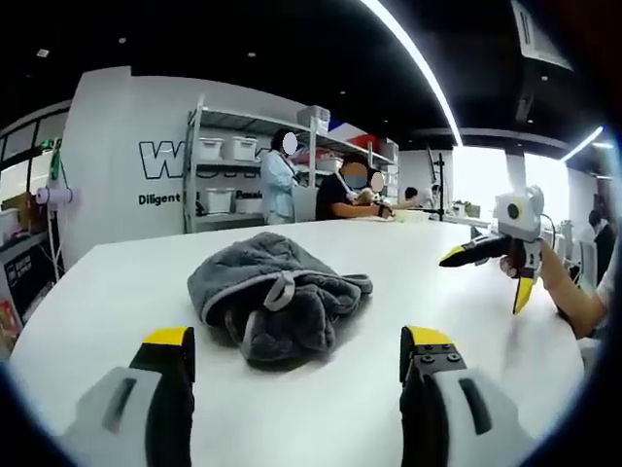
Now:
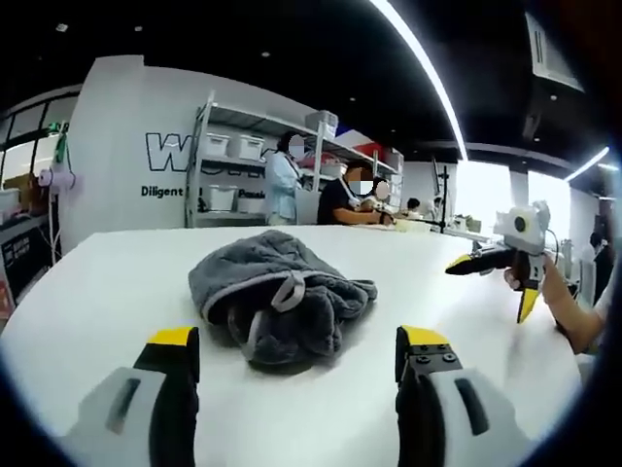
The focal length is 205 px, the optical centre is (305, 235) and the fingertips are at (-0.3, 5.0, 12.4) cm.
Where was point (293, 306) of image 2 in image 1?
[283, 306]
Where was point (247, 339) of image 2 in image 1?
[243, 337]
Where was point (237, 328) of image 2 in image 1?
[234, 328]
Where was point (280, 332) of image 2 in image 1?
[274, 330]
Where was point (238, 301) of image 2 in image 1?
[234, 302]
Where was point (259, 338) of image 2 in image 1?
[254, 336]
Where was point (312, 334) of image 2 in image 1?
[305, 330]
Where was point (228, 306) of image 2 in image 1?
[225, 308]
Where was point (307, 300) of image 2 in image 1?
[297, 298]
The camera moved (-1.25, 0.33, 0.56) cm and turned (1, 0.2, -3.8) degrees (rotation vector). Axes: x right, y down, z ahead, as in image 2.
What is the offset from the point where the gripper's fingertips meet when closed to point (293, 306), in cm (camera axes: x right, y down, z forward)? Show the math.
In image 1: (283, 306)
Lens distortion: small
With the camera's turn undone = (283, 306) rotated by (-1, -0.2, 3.8) degrees = (277, 308)
Disparity in x = 277 - 293 = -16 px
Pixels from centre = 277 - 305 = -28 px
Depth = (focal length · move right - pixels from centre · move ahead) / disparity = (205 · (-1.25) - (-28) · 0.56) / (-16) = (-256.25 - (-15.68)) / (-16) = -240.57 / (-16) = 15.0 cm
Right of the camera ≈ -0.9 cm
Down from the camera ≈ 5.4 cm
From the fingertips = (right, down, depth) - fingertips = (-0.9, 5.4, 15.0) - (-0.3, 5.0, 12.4) = (-0.6, 0.4, 2.6) cm
Between the fingers? no
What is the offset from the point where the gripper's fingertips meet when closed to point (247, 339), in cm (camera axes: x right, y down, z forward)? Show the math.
In image 1: (243, 337)
Lens distortion: too large to triangulate
Depth ≈ 16.5 cm
Right of the camera ≈ -5.3 cm
Down from the camera ≈ 9.4 cm
From the fingertips = (right, down, depth) - fingertips = (-5.3, 9.4, 16.5) - (-0.3, 5.0, 12.4) = (-5.0, 4.4, 4.1) cm
Between the fingers? no
